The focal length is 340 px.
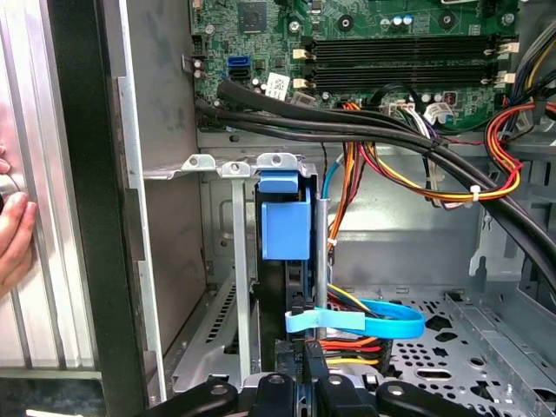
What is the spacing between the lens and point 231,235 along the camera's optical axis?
0.318 metres

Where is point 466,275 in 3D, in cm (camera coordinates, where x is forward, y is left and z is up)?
(31.3, -17.2, -5.8)

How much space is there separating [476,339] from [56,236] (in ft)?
1.244

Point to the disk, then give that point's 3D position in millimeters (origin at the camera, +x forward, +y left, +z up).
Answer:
(285, 221), at (152, -3, -4)

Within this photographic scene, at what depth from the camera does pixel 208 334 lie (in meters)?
0.229

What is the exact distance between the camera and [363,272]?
1.051 ft

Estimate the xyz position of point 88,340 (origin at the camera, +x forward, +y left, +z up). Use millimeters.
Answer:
(360, 201, -136)

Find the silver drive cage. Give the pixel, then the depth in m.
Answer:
[218,165], 0.150 m

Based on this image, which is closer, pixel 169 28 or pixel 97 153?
pixel 97 153

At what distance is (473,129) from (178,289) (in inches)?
10.15

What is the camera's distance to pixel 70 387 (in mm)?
359

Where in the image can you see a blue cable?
(382, 316)

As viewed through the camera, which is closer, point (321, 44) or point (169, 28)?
point (169, 28)

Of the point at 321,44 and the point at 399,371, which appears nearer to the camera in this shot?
the point at 399,371

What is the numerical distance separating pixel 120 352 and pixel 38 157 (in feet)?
0.838

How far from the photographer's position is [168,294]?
8.94 inches

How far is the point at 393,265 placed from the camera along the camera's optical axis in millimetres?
317

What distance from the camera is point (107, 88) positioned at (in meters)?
0.131

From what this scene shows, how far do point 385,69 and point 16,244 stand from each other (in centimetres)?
35.5

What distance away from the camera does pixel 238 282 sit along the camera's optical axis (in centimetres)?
16.3
